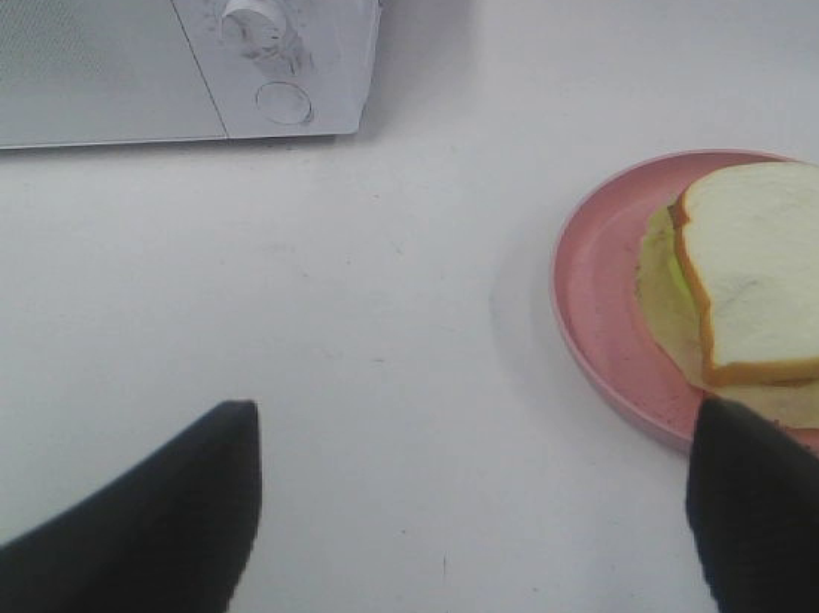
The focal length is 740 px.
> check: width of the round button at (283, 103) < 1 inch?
No
